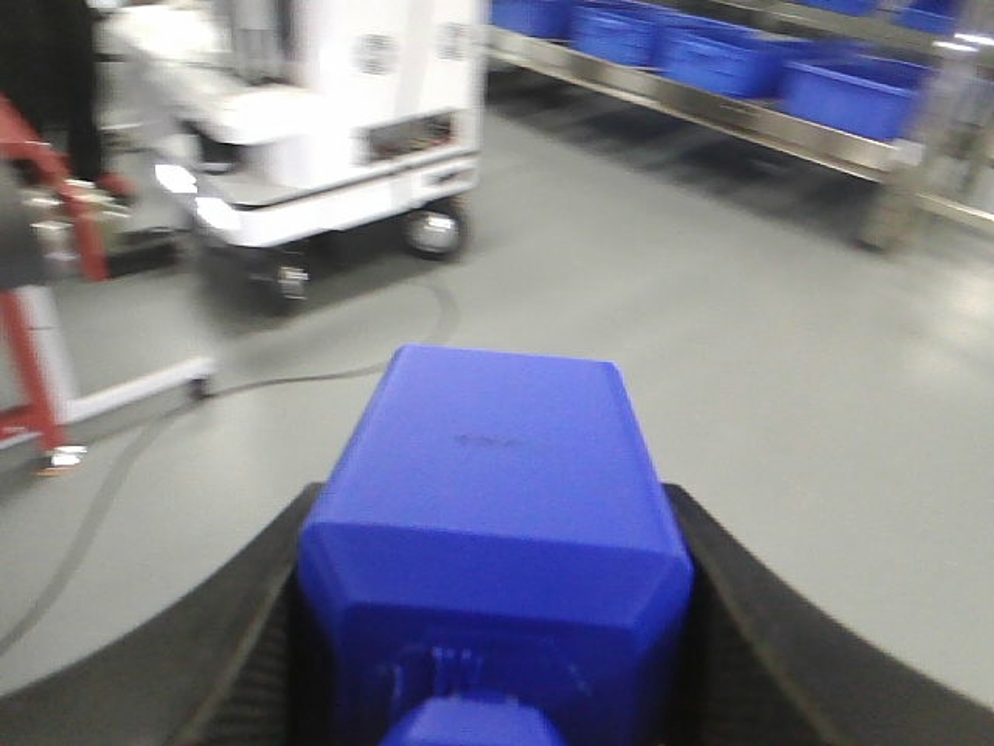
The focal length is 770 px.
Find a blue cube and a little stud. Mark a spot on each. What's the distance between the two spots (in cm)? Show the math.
Blue cube: pixel (494, 451), depth ~ 11.1 cm
Little stud: pixel (452, 723), depth ~ 7.8 cm
Offset across the image ~ 2.3 cm
Depth offset = 11.1 - 7.8 = 3.3 cm
Distance = sqrt(offset across the image**2 + depth offset**2) = sqrt(2.3**2 + 3.3**2) = 4.0 cm
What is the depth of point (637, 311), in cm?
212.0
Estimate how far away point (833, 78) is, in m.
2.279
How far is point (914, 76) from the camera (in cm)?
243.4
